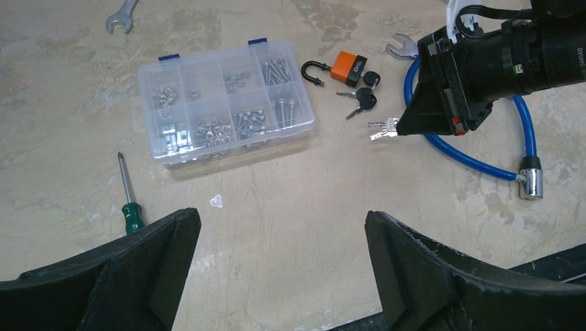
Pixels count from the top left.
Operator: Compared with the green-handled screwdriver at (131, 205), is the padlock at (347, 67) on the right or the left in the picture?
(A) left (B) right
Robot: B
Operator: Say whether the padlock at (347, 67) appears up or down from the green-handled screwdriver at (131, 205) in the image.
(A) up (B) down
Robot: A
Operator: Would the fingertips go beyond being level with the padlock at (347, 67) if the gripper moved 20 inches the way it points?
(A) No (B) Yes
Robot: B
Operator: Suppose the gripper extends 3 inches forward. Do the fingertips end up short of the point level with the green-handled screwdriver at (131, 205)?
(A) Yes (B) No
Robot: A
